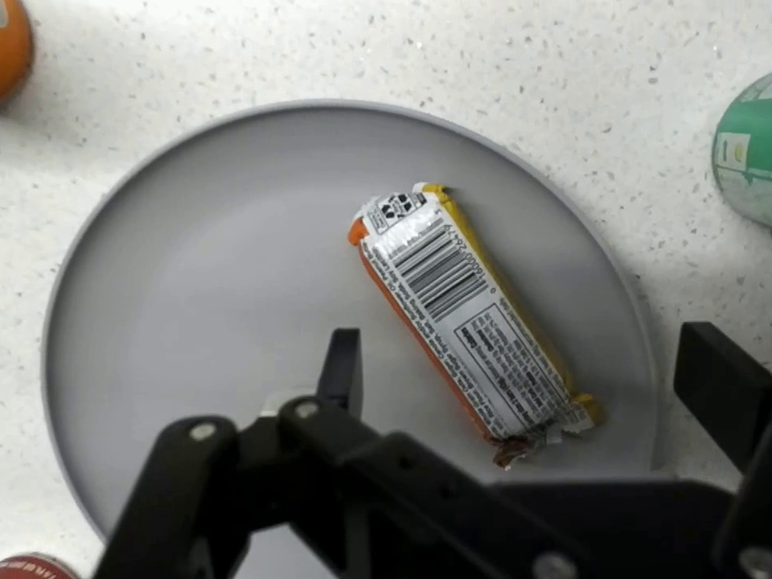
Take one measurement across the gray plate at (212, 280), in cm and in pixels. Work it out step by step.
Physical span ≈ 24.1 cm
Edge pixels: (45, 335), (618, 272)
Apparent span = √((618 − 45)² + (335 − 272)²) = 576 px
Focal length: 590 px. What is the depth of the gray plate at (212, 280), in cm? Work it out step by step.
Depth = focal length × physical span ÷ apparent span = 590 × 24.1 ÷ 576 = 24.7 cm
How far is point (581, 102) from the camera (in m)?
0.226
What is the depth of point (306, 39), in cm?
22.9
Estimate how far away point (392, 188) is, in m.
0.236
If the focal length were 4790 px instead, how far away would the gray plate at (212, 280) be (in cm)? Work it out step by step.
Depth = focal length × physical span ÷ apparent span = 4790 × 24.1 ÷ 576 = 200.4 cm
